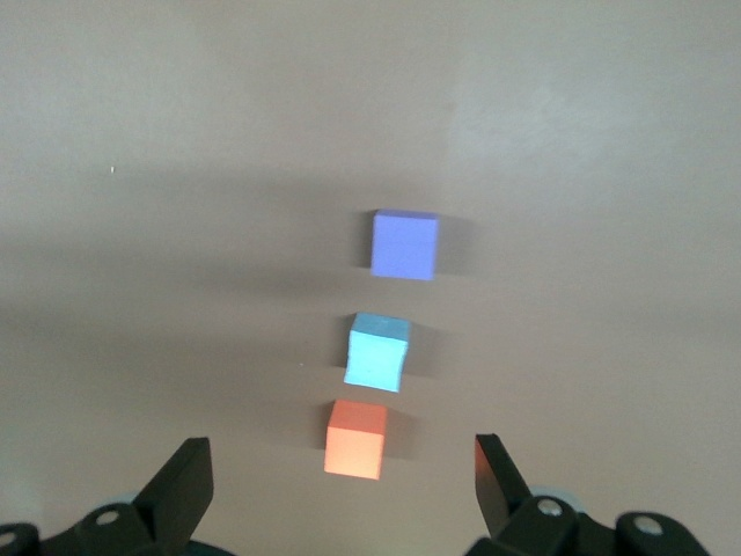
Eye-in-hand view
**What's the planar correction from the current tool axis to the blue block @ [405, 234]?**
right by 4.4 cm; up by 7.2 cm

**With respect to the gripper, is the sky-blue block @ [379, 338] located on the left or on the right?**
right

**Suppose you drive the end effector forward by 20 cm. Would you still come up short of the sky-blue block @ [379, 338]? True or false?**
true

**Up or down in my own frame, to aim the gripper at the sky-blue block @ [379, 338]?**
down

